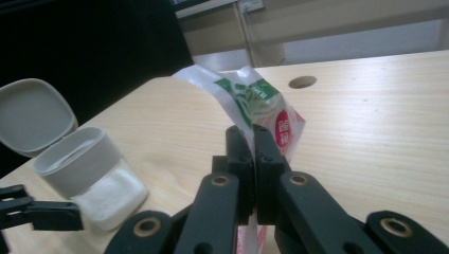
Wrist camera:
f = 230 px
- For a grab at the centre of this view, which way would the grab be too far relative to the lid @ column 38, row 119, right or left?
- Right.
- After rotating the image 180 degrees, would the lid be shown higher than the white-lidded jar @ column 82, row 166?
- No.
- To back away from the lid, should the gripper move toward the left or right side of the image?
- Right.
